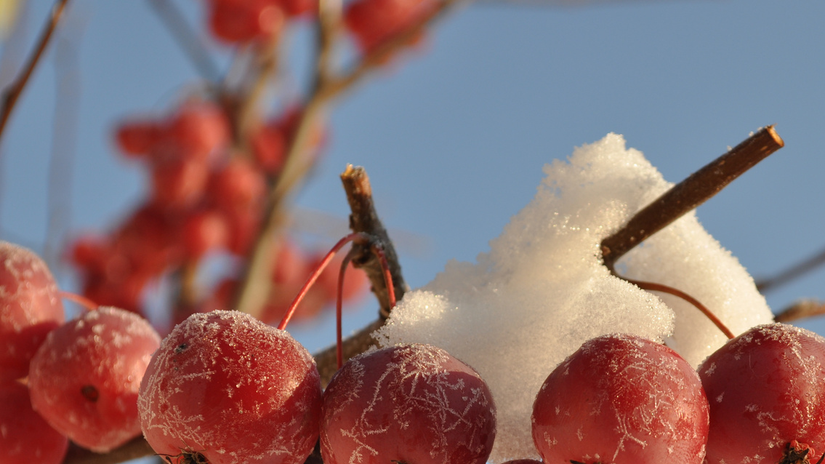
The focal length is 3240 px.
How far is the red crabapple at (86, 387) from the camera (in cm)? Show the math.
Edges: (98, 307), (97, 452)
Actual size ≈ 2.1 cm
Apparent size = √((98 - 97)² + (452 - 307)²) = 145 px
Distance = focal length × actual size / apparent size = 3240 × 2.1 / 145 = 46.9 cm
